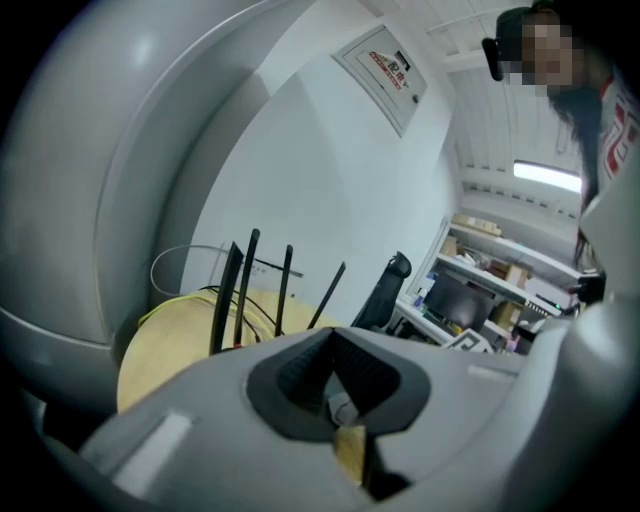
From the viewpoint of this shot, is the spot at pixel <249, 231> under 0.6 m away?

Yes.

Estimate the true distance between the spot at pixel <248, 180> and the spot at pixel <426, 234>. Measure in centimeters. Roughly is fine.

About 169 cm.

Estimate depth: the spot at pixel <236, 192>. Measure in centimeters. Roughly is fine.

About 38 cm.

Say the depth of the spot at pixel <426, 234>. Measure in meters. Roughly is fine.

About 1.43 m.

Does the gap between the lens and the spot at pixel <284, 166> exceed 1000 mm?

No.

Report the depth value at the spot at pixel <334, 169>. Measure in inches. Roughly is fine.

About 19 in.

